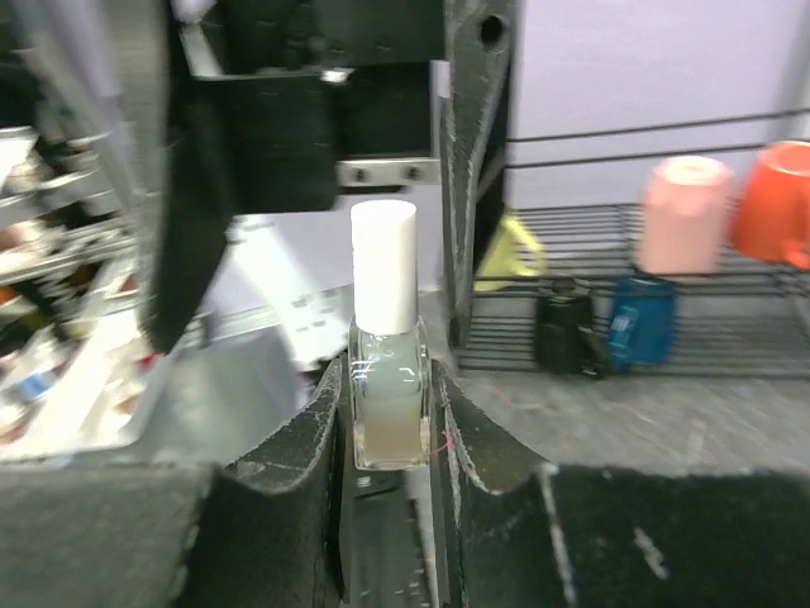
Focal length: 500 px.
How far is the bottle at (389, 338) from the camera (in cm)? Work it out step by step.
Physical size: about 6.7 cm
Endpoints: (389, 200), (389, 469)
Size in pixels = 469 - 200 = 269 px
Depth = focal length * physical size / size in pixels = 500 * 6.7 / 269 = 12.5 cm
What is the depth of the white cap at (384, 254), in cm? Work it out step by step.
Physical size: about 3.3 cm
Endpoints: (382, 200), (388, 334)
Size in pixels = sqrt((388 - 382)^2 + (334 - 200)^2) = 134 px
Depth = focal length * physical size / size in pixels = 500 * 3.3 / 134 = 12.3 cm
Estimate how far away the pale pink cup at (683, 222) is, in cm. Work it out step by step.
Physical size: about 11.9 cm
Endpoints: (677, 273), (692, 156)
Size in pixels = sqrt((692 - 677)^2 + (273 - 156)^2) = 118 px
Depth = focal length * physical size / size in pixels = 500 * 11.9 / 118 = 50.4 cm
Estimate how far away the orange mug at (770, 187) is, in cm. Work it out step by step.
Physical size: about 12.0 cm
Endpoints: (770, 146), (770, 262)
Size in pixels = 262 - 146 = 116 px
Depth = focal length * physical size / size in pixels = 500 * 12.0 / 116 = 51.7 cm
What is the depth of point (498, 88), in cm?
13.2
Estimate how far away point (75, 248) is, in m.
1.200
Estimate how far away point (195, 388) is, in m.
0.760
